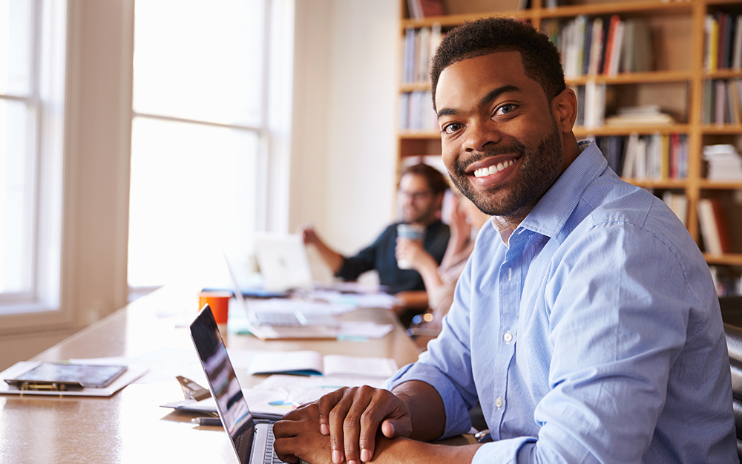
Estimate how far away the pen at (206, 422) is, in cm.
102.8
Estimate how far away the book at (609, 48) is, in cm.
334.8
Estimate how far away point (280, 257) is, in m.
2.55
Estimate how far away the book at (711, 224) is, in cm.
321.7
